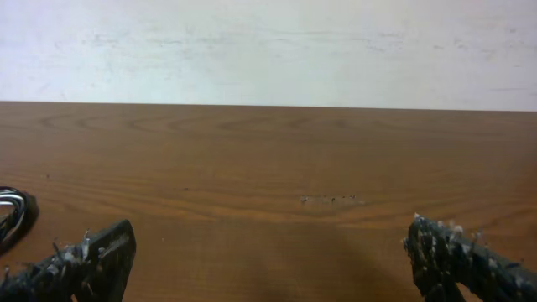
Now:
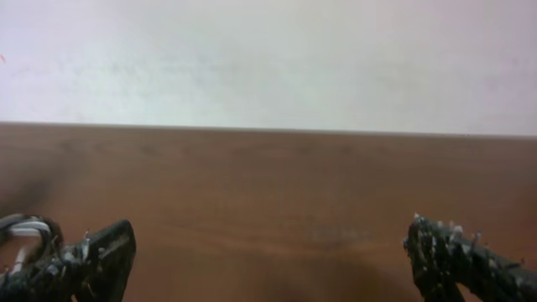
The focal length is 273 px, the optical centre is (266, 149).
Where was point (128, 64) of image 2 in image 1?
[112, 37]
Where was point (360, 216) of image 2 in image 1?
[352, 187]
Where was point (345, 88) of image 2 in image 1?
[337, 63]
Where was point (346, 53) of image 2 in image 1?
[339, 26]
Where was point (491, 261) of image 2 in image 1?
on the gripper
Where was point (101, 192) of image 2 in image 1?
[83, 166]
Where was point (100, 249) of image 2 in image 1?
on the gripper
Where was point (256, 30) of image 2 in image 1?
[246, 1]
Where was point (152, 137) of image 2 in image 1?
[138, 115]
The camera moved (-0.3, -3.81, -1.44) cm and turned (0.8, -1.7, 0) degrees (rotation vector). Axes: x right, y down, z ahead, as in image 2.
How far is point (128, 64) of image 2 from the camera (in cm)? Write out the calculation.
Same point in image 1: (112, 37)
Lens distortion: small
With the camera's turn undone = (112, 37) rotated by (-0.8, 1.7, 0) degrees = (123, 43)
Shift in y = 43 - 64 = -21 px
Pixels from centre = 43 - 149 = -106 px
Depth = (focal length × move down - pixels from centre × move ahead) / shift = (273 × (-3.81) - (-106) × (-1.44)) / (-21) = (-1040.13 - 152.64) / (-21) = -1192.77 / (-21) = 56.8 cm
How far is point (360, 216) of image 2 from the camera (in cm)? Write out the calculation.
Same point in image 1: (352, 187)
Lens distortion: small
With the camera's turn undone = (352, 187) rotated by (-0.8, 1.7, 0) degrees = (361, 191)
Shift in y = 191 - 216 = -25 px
Pixels from centre = 191 - 149 = 42 px
Depth = (focal length × move down - pixels from centre × move ahead) / shift = (273 × (-3.81) - 42 × (-1.44)) / (-25) = (-1040.13 - (-60.48)) / (-25) = -979.65 / (-25) = 39.2 cm
